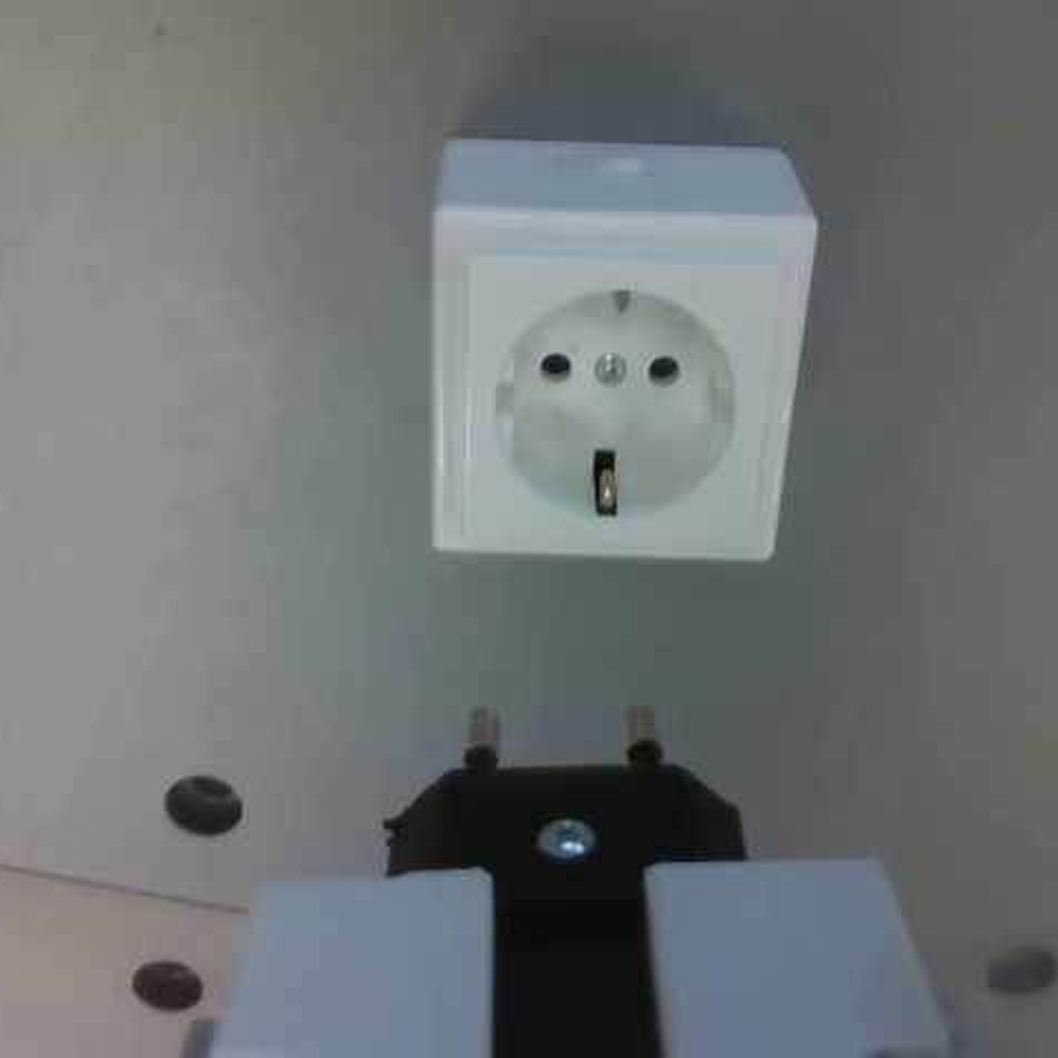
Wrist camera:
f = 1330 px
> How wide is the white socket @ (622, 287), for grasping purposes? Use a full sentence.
The width of the white socket @ (622, 287) is 5.8 centimeters.
